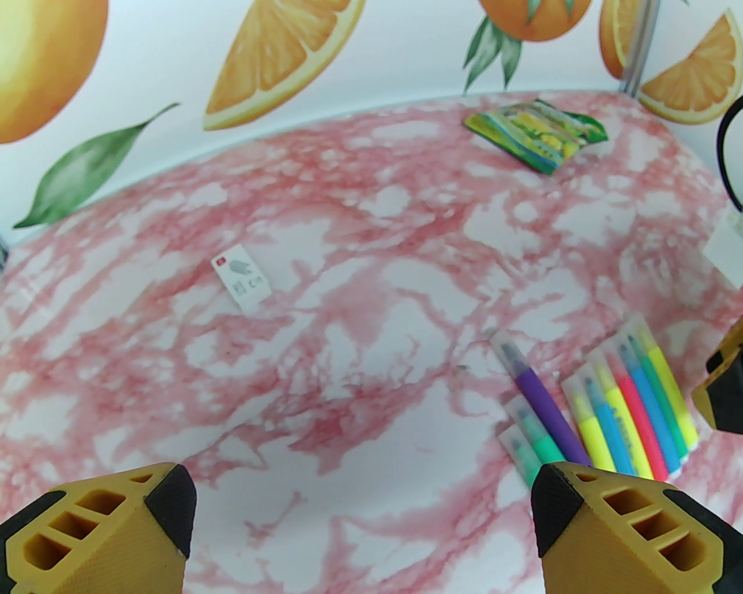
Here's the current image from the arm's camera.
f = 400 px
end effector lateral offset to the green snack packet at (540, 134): Right 0.228 m.
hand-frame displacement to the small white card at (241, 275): Left 0.080 m, down 0.039 m, forward 0.222 m.
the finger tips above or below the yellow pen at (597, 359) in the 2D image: Below.
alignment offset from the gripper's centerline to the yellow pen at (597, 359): Right 0.197 m, down 0.080 m.
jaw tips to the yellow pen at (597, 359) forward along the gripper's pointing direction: 0.144 m.
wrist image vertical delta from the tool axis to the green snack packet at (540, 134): Up 0.074 m.
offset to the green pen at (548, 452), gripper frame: Right 0.131 m, down 0.106 m, forward 0.083 m.
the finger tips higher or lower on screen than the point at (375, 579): Higher.
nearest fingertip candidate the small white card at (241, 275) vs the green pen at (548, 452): The green pen.
